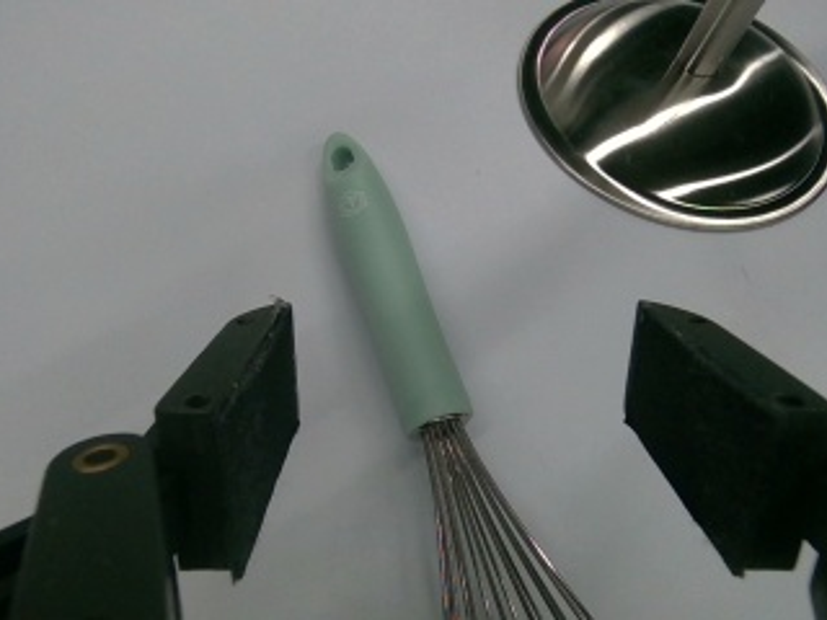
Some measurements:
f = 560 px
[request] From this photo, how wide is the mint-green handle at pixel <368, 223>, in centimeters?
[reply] 2.2 cm.
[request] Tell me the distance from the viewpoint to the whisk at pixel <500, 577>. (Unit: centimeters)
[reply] 16.1 cm.
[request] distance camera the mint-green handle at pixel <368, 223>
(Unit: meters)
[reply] 0.195 m.
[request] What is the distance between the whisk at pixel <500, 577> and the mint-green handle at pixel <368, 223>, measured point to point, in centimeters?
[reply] 12.0 cm.
